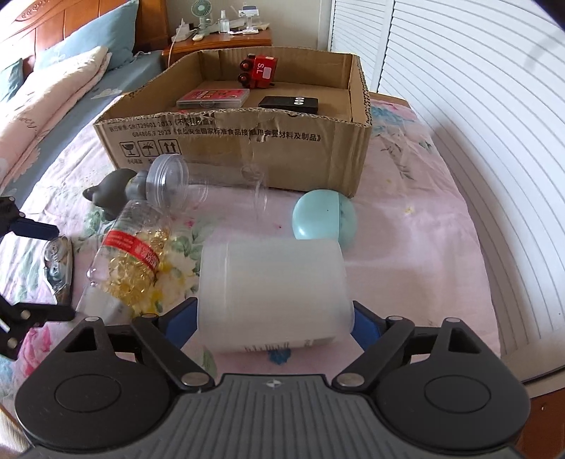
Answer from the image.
Measure the straight-line distance from the red card case seen at (211, 99) to the cardboard box seen at (247, 138). Use inches.
6.2 inches.
Camera distance of the wooden nightstand seen at (219, 38)? Use inches.
34.6 inches.
What's the range from the camera to the cardboard box seen at (247, 138)? Use inches.
7.5 inches.
The teal egg seen at (323, 219) is how far from the camera? Use inches.
7.5 inches.
